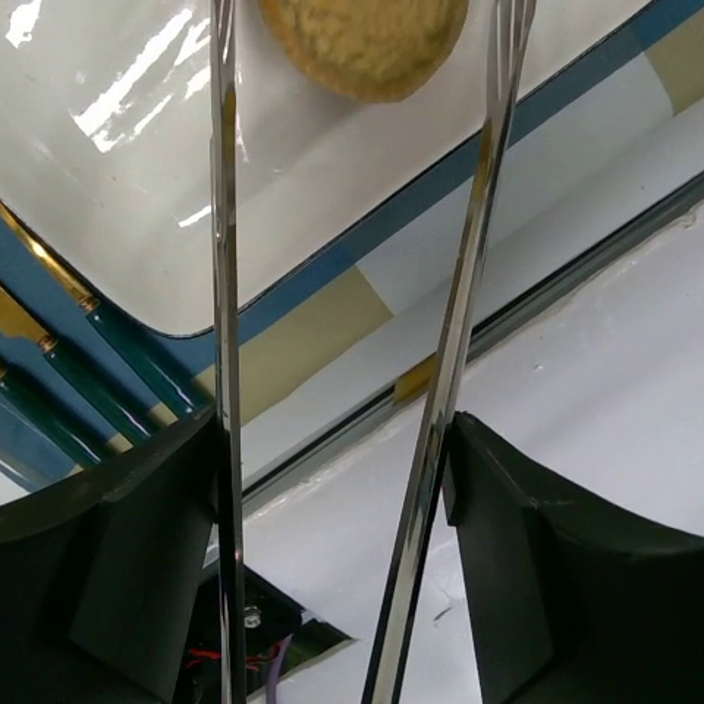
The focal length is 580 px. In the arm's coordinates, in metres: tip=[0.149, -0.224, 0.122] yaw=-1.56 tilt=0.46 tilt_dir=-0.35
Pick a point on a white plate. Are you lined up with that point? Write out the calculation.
White plate: at (74, 101)
Going straight down, the gripper lands at: (299, 287)
Gap right in the image ≈ -0.073 m
Gap up in the image ≈ 0.073 m
Image right, in the arm's axes = (cos(yaw), sin(yaw)) = (cos(-1.56), sin(-1.56)) = (0.011, -1.000)
Image up, in the arm's axes = (-sin(yaw), cos(yaw)) = (1.000, 0.011)
Move = gap right · image right + gap up · image up = -0.073 · (0.011, -1.000) + 0.073 · (1.000, 0.011) = (0.072, 0.074) m
Goal = tip + move = (0.149, -0.224) + (0.072, 0.074) = (0.221, -0.150) m
Length of the move = √(0.072² + 0.074²) = 0.103 m
Lined up (within 0.02 m)? 0.103 ≥ 0.02, so no
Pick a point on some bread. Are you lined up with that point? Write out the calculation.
Bread: at (371, 50)
Going straight down, the gripper lands at: (299, 287)
Gap right in the image ≈ 0.021 m
Gap up in the image ≈ 0.088 m
Image right, in the arm's axes = (cos(yaw), sin(yaw)) = (cos(-1.56), sin(-1.56)) = (0.011, -1.000)
Image up, in the arm's axes = (-sin(yaw), cos(yaw)) = (1.000, 0.011)
Move = gap right · image right + gap up · image up = 0.021 · (0.011, -1.000) + 0.088 · (1.000, 0.011) = (0.088, -0.020) m
Goal = tip + move = (0.149, -0.224) + (0.088, -0.020) = (0.237, -0.244) m
Length of the move = √(0.088² + (-0.020)²) = 0.090 m
Lined up (within 0.02 m)? 0.090 ≥ 0.02, so no
